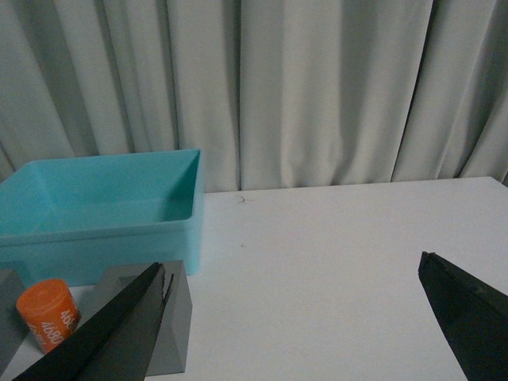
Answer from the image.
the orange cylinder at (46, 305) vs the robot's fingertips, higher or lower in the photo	lower
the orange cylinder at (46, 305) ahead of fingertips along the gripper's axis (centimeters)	14.1
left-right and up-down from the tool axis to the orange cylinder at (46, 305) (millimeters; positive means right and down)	[-218, 186]
